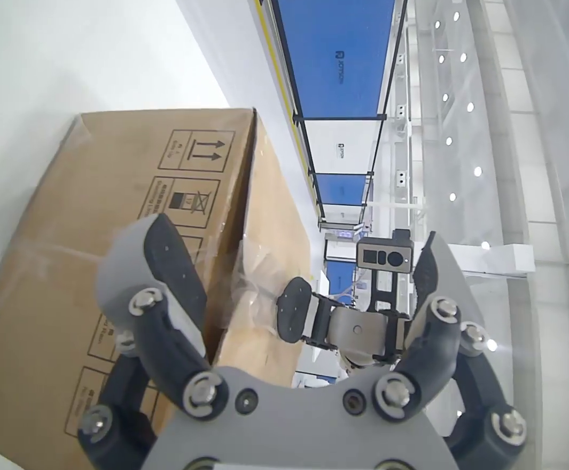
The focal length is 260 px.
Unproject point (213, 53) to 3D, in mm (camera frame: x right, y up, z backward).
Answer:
(-429, 1084, -1463)

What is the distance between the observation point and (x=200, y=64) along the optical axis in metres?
0.365

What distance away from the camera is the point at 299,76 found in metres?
2.608

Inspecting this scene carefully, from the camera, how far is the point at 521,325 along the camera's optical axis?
4294 mm

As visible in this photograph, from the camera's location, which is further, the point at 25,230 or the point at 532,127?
the point at 532,127

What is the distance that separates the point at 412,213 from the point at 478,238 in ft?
5.374

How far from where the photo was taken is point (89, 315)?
0.499 feet

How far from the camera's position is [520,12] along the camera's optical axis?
4079 millimetres

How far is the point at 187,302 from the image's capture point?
9.8 cm

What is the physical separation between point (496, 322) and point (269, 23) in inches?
250.16

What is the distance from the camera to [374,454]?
0.049 metres

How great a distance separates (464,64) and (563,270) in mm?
5034

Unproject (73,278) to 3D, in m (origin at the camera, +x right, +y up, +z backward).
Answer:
(-0.131, -0.027, -0.161)

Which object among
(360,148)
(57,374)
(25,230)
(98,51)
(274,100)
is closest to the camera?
(57,374)

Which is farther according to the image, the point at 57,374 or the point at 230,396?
the point at 57,374

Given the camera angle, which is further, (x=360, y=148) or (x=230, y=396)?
(x=360, y=148)

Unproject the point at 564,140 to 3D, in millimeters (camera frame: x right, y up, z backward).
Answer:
(4733, 1579, -3651)

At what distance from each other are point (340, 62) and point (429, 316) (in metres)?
2.915

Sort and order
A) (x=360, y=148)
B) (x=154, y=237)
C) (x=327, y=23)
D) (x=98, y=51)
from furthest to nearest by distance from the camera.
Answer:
1. (x=360, y=148)
2. (x=327, y=23)
3. (x=98, y=51)
4. (x=154, y=237)

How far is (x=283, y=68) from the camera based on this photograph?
8.404 ft

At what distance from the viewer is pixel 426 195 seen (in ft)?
20.992

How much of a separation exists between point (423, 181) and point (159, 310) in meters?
7.439

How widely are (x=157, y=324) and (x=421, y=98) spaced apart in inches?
314.94
